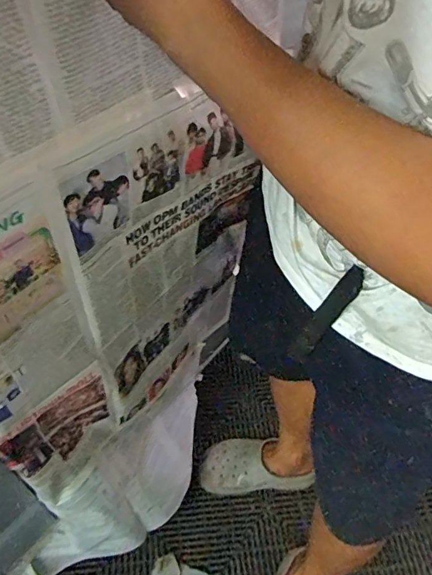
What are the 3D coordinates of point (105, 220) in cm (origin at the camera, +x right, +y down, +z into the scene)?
(-11.0, -6.7, 46.7)

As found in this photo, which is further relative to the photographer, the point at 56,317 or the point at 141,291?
the point at 141,291

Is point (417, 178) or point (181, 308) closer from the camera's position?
point (417, 178)

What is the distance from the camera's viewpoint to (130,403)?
0.72 metres

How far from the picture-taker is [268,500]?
1.12m

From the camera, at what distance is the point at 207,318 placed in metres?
0.86

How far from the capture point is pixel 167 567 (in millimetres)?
1045

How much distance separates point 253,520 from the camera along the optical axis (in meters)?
1.10

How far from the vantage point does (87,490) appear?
0.73 meters

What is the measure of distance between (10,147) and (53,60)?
2.77 inches

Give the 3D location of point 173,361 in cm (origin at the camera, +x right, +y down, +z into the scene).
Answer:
(-7.2, 12.3, 79.2)

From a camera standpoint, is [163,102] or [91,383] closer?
[163,102]

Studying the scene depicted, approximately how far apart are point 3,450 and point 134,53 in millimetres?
436

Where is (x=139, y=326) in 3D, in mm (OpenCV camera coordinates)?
(-103, 53, 640)

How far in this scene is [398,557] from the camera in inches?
42.60

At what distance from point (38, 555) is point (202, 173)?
0.73 m

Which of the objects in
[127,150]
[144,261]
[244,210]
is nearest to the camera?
[127,150]

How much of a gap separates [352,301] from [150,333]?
0.32 m

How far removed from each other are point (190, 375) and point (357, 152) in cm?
76.3

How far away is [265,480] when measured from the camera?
1.14 m

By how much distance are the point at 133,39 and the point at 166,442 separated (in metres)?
0.77

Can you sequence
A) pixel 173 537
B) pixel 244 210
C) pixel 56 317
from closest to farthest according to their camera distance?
pixel 56 317
pixel 244 210
pixel 173 537

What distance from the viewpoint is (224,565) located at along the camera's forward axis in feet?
3.43
